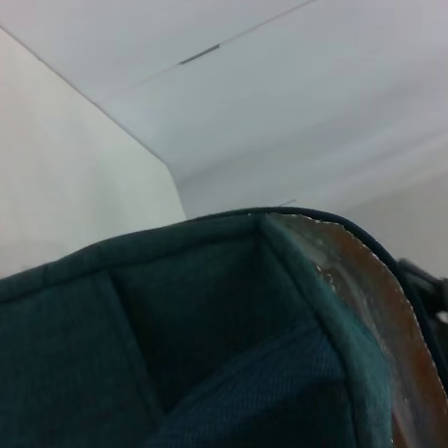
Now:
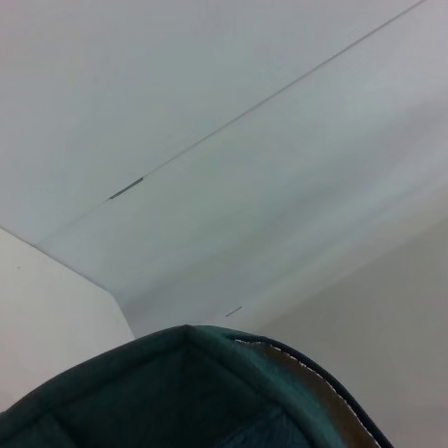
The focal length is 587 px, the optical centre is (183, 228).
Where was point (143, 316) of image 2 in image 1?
[194, 192]
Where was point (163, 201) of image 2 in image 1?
[237, 75]
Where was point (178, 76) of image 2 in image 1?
out of view
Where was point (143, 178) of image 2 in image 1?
[218, 45]
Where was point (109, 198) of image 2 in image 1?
[180, 63]
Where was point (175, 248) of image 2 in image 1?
[239, 128]
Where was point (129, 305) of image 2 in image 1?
[182, 180]
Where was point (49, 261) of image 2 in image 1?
[108, 122]
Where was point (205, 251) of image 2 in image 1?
[270, 136]
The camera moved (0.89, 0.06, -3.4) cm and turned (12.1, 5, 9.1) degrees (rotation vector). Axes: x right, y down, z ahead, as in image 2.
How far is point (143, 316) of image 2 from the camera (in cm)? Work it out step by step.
In image 1: (194, 192)
Lens distortion: small
Without the rotation = (194, 192) rotated by (-12.1, -5, -9.1) degrees = (147, 319)
Disparity in x = 147 - 143 = 4 px, too small to triangulate
Depth by eye ≈ 104.4 cm
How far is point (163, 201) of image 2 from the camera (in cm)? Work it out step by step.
In image 1: (237, 75)
Lens distortion: small
Without the rotation = (237, 75) rotated by (-12.1, -5, -9.1) degrees = (170, 200)
Disparity in x = 170 - 163 = 7 px, too small to triangulate
Depth by eye ≈ 71.4 cm
